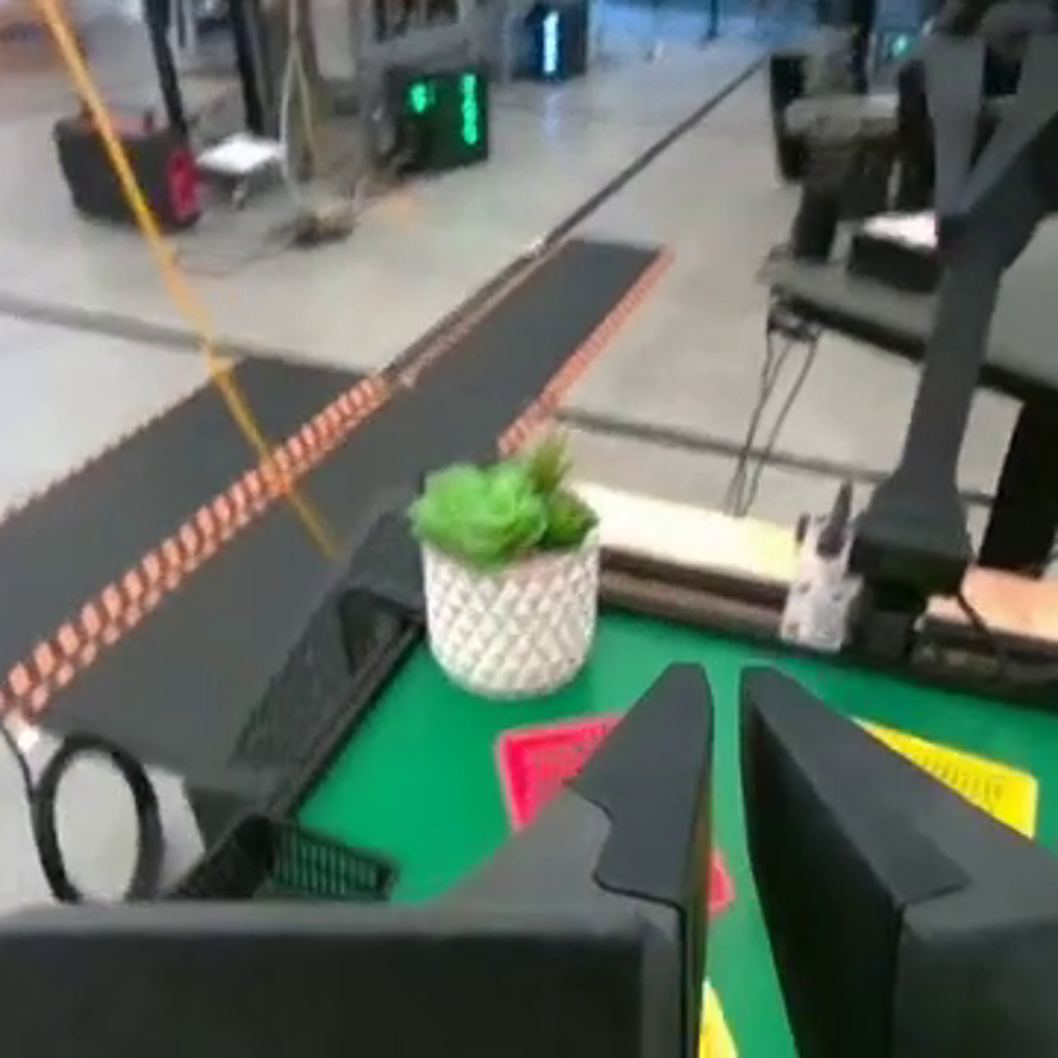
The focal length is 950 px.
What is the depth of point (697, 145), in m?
5.36
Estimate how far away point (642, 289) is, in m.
3.76
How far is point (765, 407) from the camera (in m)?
3.02
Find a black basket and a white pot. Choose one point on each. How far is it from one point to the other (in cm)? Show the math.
Black basket: pixel (271, 862), depth ≈ 58.6 cm
White pot: pixel (506, 615), depth ≈ 69.1 cm
Gap in the image plane ≈ 19.6 cm
Depth gap = 69.1 − 58.6 = 10.5 cm
Total distance = √(gap in the image plane² + depth gap²) = √(19.6² + 10.5²) = 22.2 cm
